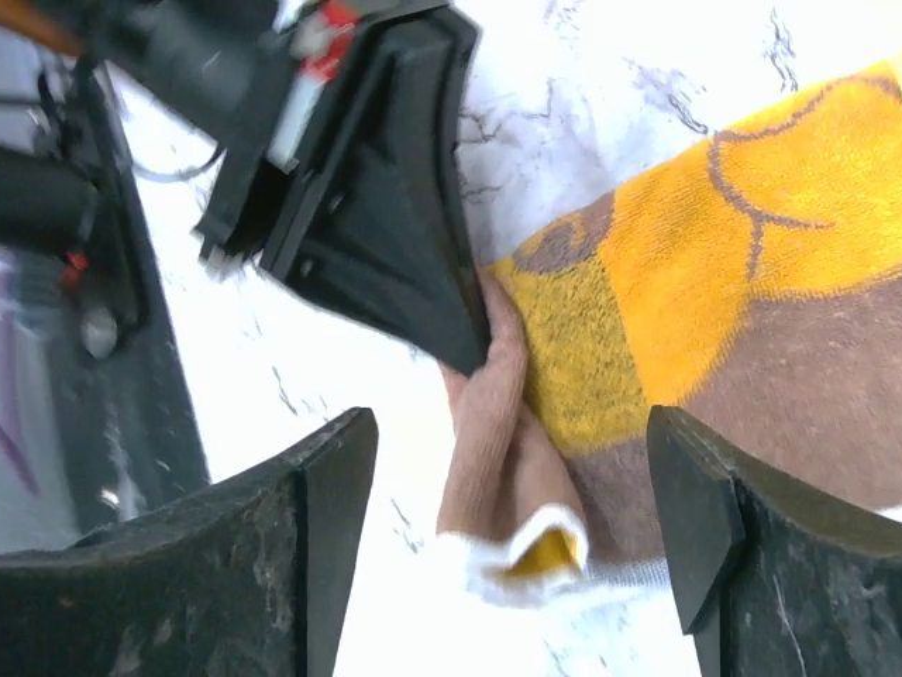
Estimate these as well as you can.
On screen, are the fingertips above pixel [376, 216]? No
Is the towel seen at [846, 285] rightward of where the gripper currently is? Yes
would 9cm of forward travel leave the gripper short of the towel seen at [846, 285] No
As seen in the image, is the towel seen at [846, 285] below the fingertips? No
